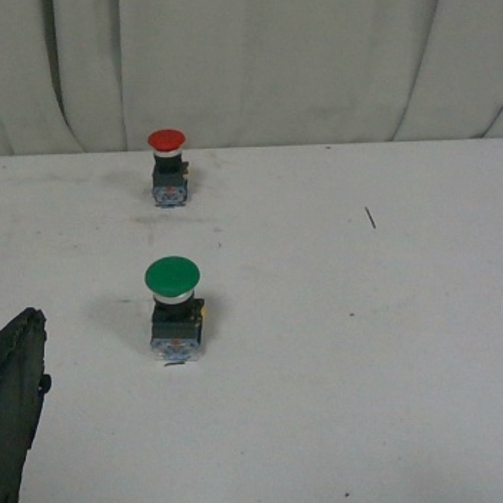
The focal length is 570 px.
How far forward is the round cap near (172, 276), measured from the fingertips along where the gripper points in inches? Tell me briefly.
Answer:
To be level with the round cap near (172, 276), the gripper must still advance 9.3 inches.
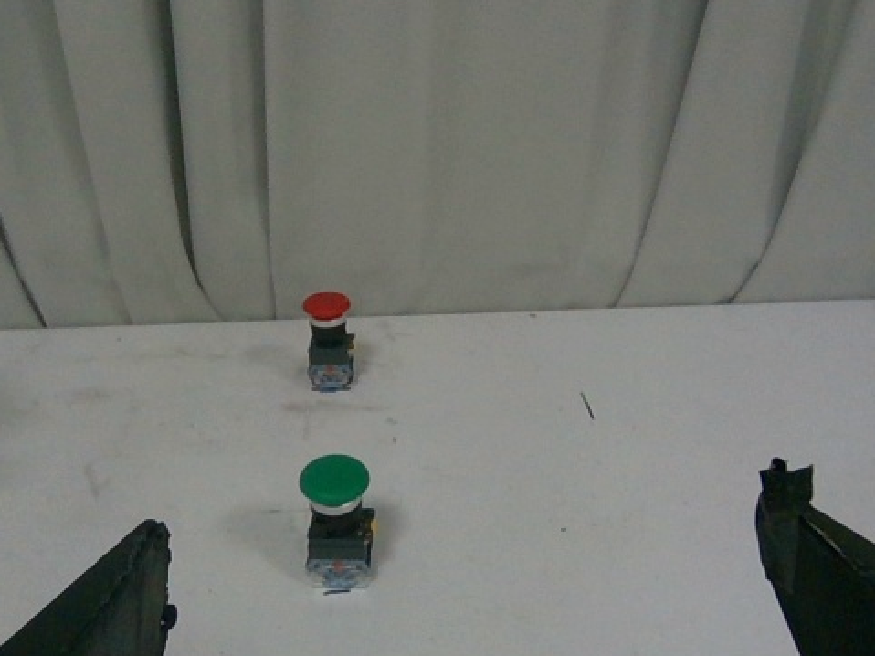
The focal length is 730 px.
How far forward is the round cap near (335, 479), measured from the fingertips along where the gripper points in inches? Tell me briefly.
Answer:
To be level with the round cap near (335, 479), the gripper must still advance 9.3 inches.
